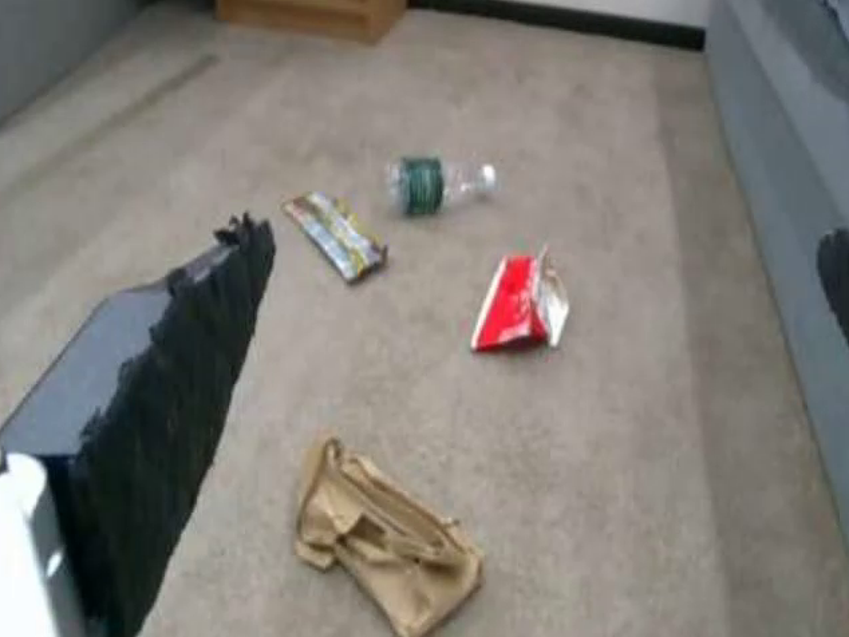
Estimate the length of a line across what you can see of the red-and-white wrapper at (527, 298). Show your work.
Actual span ≈ 10.4 cm
Edges: (484, 300), (566, 297)
Apparent span = sqrt((566 - 484)^2 + (300 - 297)^2) = 82 px
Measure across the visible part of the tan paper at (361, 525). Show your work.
Actual span ≈ 15.2 cm
Edges: (303, 477), (457, 605)
Apparent span = sqrt((457 - 303)^2 + (605 - 477)^2) = 200 px
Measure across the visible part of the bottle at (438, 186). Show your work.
Actual span ≈ 17.0 cm
Edges: (389, 186), (496, 186)
Apparent span = 496 - 389 = 107 px
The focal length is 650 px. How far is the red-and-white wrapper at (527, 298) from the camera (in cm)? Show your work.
Distance = focal length * actual span / apparent span = 650 * 10.4 / 82 = 82.4 cm
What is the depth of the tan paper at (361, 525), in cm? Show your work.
Distance = focal length * actual span / apparent span = 650 * 15.2 / 200 = 49.4 cm
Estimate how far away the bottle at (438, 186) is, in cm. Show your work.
Distance = focal length * actual span / apparent span = 650 * 17.0 / 107 = 103.3 cm
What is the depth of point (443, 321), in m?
0.792
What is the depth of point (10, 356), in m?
0.682
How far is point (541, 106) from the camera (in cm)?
135.3
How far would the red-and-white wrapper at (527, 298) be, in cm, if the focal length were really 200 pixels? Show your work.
Distance = focal length * actual span / apparent span = 200 * 10.4 / 82 = 25.4 cm
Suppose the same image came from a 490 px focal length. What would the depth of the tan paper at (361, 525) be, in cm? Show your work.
Distance = focal length * actual span / apparent span = 490 * 15.2 / 200 = 37.2 cm
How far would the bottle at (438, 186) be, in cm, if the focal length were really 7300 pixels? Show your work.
Distance = focal length * actual span / apparent span = 7300 * 17.0 / 107 = 1159.8 cm
